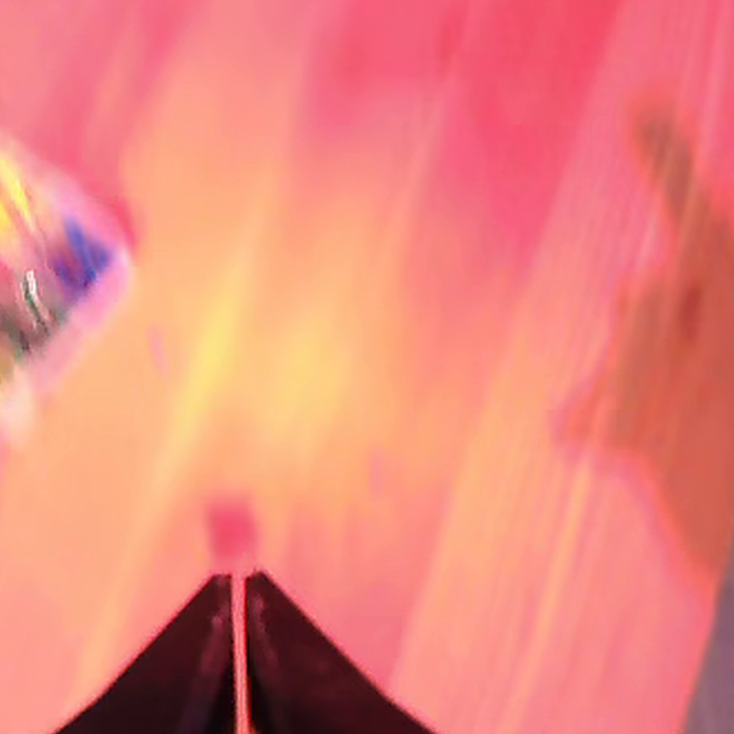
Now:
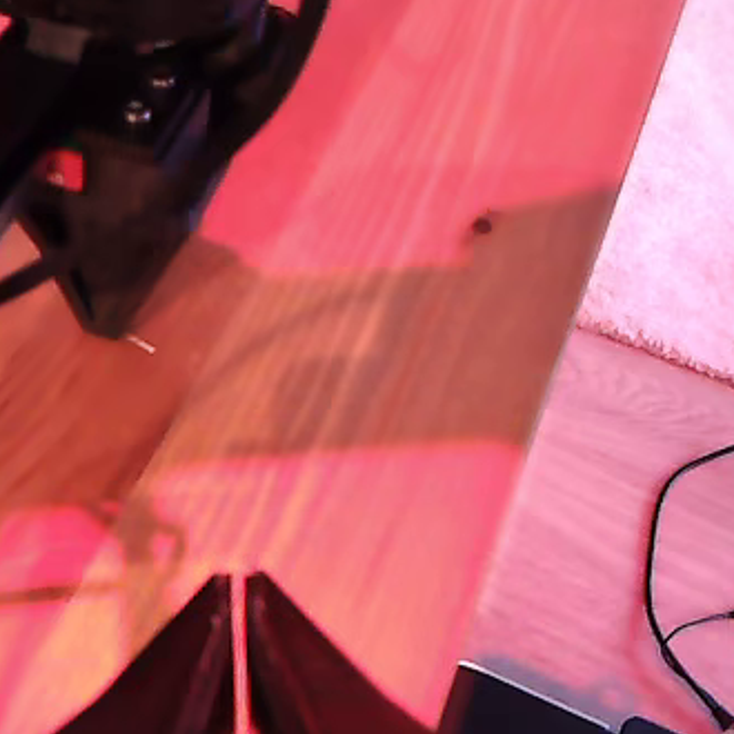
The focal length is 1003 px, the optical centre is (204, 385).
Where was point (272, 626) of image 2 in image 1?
on the gripper
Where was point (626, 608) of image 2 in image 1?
hidden
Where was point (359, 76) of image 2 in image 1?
[578, 114]
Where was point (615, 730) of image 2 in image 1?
hidden
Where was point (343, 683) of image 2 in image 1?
on the gripper
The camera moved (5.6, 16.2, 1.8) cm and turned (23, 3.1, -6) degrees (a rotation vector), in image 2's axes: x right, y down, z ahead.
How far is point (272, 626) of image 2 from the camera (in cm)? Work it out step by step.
In image 1: it moves with the camera, so can't triangulate
Depth: about 11.2 cm
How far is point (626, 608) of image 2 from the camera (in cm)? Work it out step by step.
In image 1: hidden, so can't triangulate
Depth: about 102.6 cm
